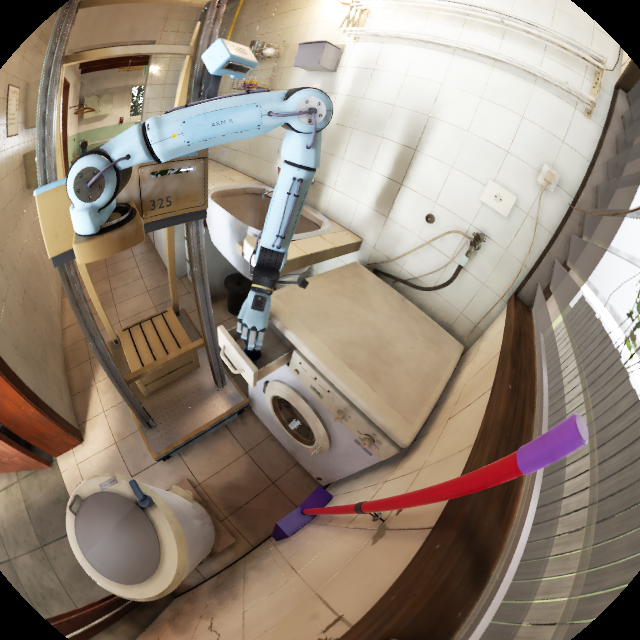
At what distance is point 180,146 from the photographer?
30.3 centimetres

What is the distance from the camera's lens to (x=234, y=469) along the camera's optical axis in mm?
992

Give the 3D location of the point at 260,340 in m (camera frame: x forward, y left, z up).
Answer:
(0.613, 0.152, -0.052)

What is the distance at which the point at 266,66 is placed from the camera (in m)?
0.869

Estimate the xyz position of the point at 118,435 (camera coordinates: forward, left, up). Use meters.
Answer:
(0.874, 1.056, -0.605)

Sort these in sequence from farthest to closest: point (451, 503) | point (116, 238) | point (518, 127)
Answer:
point (518, 127), point (116, 238), point (451, 503)

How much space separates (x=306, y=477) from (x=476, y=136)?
1.601 metres

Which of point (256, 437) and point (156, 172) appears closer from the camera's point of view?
point (156, 172)

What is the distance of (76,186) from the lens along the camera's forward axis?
8.88 inches

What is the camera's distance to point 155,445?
0.806 metres

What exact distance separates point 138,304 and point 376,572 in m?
1.983

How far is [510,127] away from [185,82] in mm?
1021

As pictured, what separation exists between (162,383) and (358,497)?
0.996 meters

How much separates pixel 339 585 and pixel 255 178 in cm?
174.2

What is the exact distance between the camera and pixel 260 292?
604 millimetres

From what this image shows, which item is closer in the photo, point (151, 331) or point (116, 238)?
point (116, 238)

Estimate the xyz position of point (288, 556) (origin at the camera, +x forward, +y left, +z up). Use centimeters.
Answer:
(42.3, 8.2, -61.7)

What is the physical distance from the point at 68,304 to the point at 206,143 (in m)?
2.061

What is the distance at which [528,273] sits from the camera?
0.585 m

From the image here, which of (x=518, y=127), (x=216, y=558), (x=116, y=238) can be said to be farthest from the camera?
(x=216, y=558)

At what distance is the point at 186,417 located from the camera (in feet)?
3.116

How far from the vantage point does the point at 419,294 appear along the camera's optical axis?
93.3 centimetres

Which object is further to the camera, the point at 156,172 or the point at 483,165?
the point at 483,165
